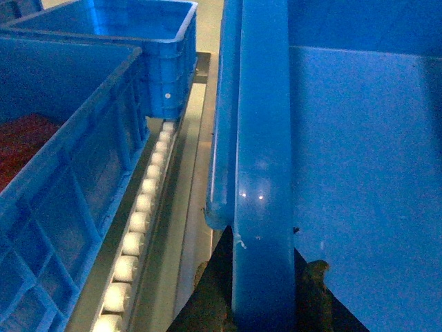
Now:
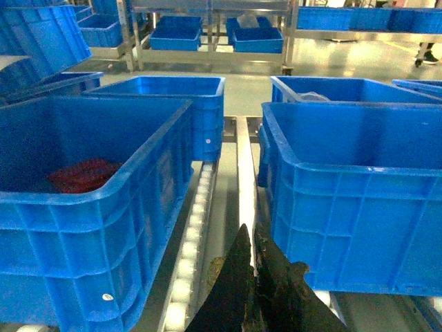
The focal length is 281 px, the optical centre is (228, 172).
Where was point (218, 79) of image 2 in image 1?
[189, 5]
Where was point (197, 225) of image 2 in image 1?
[144, 209]
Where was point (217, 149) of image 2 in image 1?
[180, 104]
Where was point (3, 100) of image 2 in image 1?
out of view
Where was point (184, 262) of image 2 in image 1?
[123, 261]
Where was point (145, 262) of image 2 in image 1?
[66, 278]
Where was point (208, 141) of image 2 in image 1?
[167, 96]
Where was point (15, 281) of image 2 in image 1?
out of view
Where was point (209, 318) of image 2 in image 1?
on the gripper
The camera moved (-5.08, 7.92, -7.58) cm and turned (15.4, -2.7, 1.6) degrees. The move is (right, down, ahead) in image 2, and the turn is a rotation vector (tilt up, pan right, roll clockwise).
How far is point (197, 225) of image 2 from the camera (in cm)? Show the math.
Same point in image 1: (144, 209)
Lens distortion: small
Without the rotation = (144, 209) rotated by (-15.4, 2.7, -1.6) degrees = (155, 292)
Parallax in y = 292 - 225 = 67 px
Pixels from centre = 292 - 172 = 120 px
Depth = (focal length * move down - pixels from centre * move ahead) / parallax = (281 * 7.92 - 120 * (-7.58)) / 67 = (2225.52 - (-909.6)) / 67 = 3135.12 / 67 = 46.8 cm
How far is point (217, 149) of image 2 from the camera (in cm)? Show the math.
Same point in image 1: (180, 104)
Lens distortion: small
Without the rotation = (180, 104) rotated by (-15.4, 2.7, -1.6) degrees = (194, 182)
Parallax in y = 182 - 149 = 33 px
Pixels from centre = 182 - 172 = 10 px
Depth = (focal length * move down - pixels from centre * move ahead) / parallax = (281 * 7.92 - 10 * (-7.58)) / 33 = (2225.52 - (-75.8)) / 33 = 2301.32 / 33 = 69.7 cm
